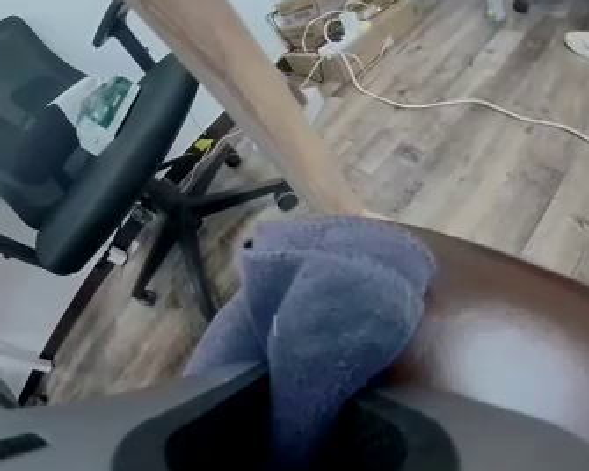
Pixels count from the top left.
- Which of point (x=269, y=48) or the blue cloth at pixel (x=336, y=289) is the shorter distance from the camera?
- The blue cloth at pixel (x=336, y=289).
- Give me the depth of point (x=250, y=204). [centimetres]
- 85.8 cm.
- Distance of point (x=449, y=7) from the lens? [centimetres]
- 87.4 cm.
- Distance of point (x=220, y=227) from camera < 55 cm? (Y/N)
- N.
- What's the camera's distance to point (x=122, y=387)? [centimetres]
- 79.4 cm.
- Tell me the distance between the camera and point (x=206, y=406). [centimetres]
- 6.6 cm.
- The blue cloth at pixel (x=336, y=289) is how far from point (x=449, y=7)? [centimetres]
- 146.7 cm.
- Tell me the distance between the camera and point (x=174, y=239). [centimetres]
- 82.2 cm.
